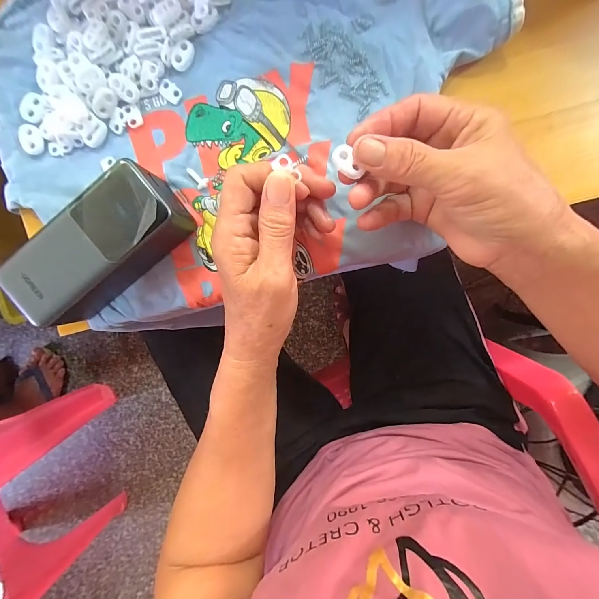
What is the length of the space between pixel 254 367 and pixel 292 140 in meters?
0.180

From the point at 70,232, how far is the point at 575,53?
1.307ft

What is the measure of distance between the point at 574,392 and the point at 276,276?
340 mm

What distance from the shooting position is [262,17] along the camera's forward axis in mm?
240

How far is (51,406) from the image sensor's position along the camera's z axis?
0.682 metres

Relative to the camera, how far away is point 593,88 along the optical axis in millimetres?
239

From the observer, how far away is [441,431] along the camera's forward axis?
353 millimetres

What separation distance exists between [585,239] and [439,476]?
8.75 inches

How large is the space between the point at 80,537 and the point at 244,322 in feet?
2.955

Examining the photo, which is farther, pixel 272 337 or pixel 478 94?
pixel 478 94

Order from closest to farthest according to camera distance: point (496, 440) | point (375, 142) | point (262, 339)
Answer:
1. point (375, 142)
2. point (262, 339)
3. point (496, 440)

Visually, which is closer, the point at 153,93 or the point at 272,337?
the point at 272,337

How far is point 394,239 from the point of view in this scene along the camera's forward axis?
0.252 m

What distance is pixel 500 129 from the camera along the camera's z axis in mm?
173

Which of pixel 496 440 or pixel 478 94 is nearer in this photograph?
pixel 478 94

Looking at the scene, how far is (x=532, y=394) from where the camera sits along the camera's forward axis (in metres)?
0.345

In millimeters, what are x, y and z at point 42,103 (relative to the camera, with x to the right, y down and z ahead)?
(-208, -159, 248)

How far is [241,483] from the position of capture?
25.6 centimetres

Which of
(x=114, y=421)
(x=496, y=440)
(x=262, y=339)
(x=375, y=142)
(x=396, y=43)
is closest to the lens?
(x=375, y=142)

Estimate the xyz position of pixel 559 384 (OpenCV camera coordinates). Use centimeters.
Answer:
(27.6, 9.0, 32.6)

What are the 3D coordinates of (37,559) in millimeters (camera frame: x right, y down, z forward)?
(-535, 529, 625)

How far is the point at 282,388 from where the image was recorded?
42.9 cm

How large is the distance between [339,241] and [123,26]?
0.770ft
